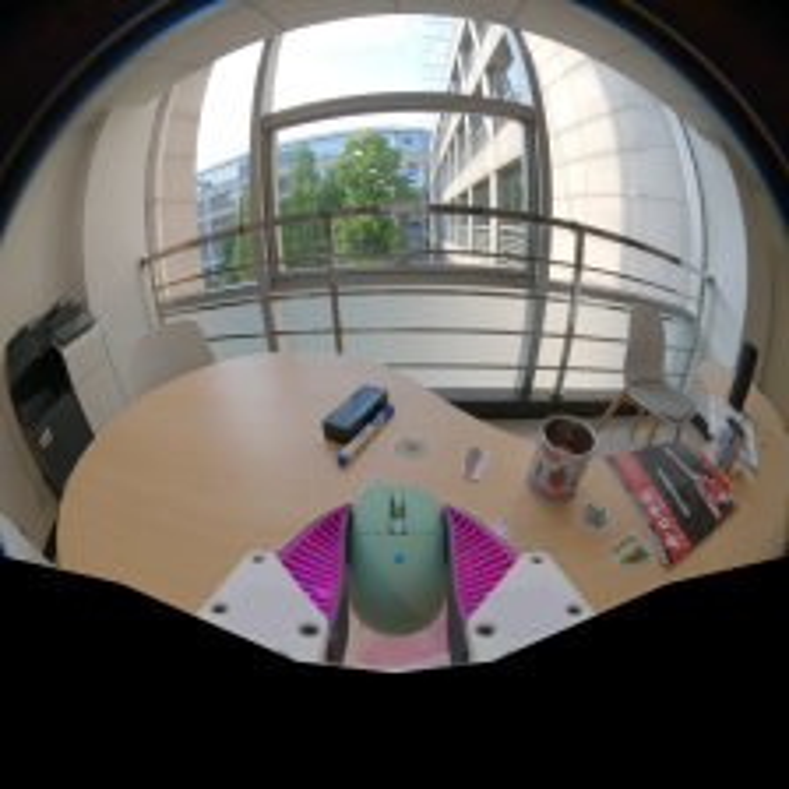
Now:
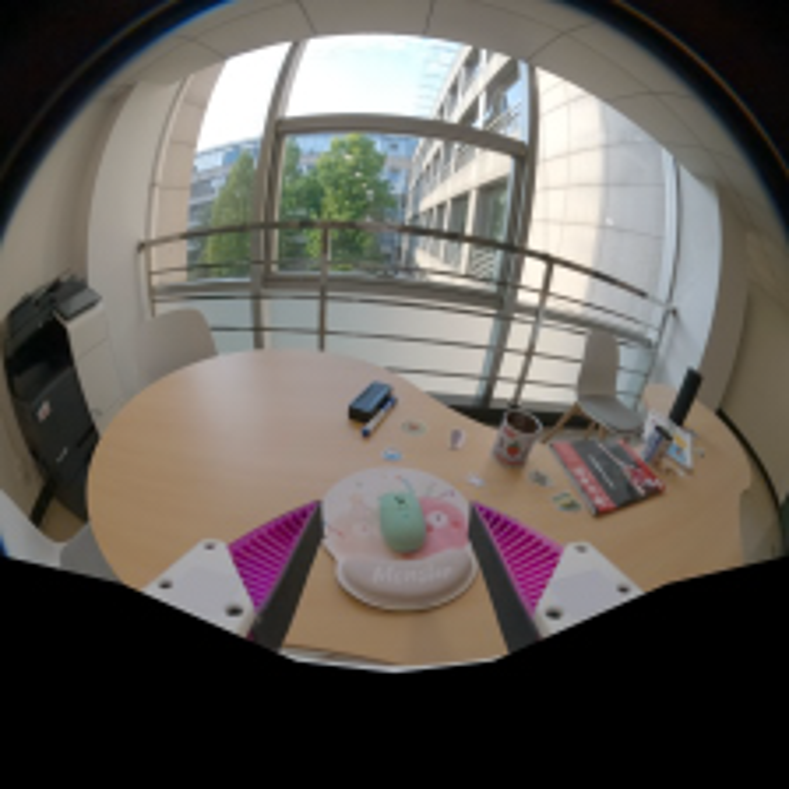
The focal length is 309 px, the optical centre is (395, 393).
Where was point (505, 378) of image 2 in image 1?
[545, 366]
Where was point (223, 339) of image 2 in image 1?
[234, 347]
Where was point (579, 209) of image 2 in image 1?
[601, 174]
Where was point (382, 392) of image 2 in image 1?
[372, 400]
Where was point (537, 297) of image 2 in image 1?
[570, 272]
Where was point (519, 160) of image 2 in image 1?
[527, 125]
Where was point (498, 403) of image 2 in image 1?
[539, 395]
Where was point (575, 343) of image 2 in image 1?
[617, 321]
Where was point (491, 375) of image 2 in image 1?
[529, 363]
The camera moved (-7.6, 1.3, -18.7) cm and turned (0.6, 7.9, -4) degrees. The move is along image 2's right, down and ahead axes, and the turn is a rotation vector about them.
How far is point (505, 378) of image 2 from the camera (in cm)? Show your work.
Match in image 1: (545, 366)
Lens distortion: too large to triangulate
Depth: about 196.9 cm
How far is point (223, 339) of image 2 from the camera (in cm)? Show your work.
Match in image 1: (234, 347)
Lens distortion: too large to triangulate
Depth: about 180.7 cm
